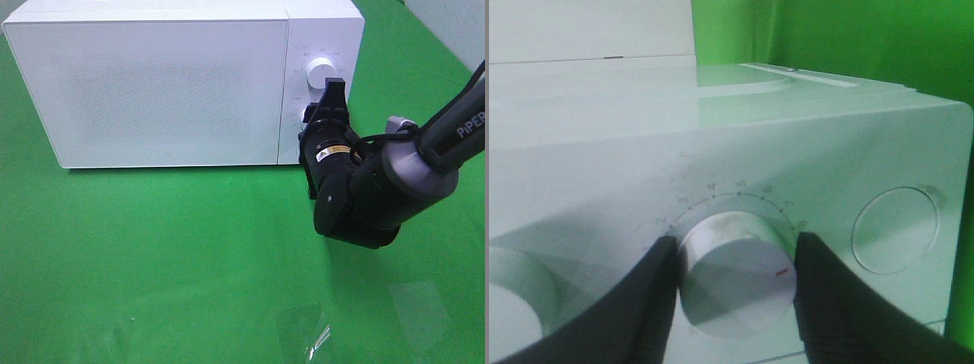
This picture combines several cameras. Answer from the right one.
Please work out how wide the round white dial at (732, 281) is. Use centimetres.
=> 3.3 centimetres
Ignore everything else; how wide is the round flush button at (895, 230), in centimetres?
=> 3.4 centimetres
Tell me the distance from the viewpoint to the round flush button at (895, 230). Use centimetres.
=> 13.4 centimetres
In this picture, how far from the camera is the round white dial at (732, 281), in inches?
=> 4.3 inches
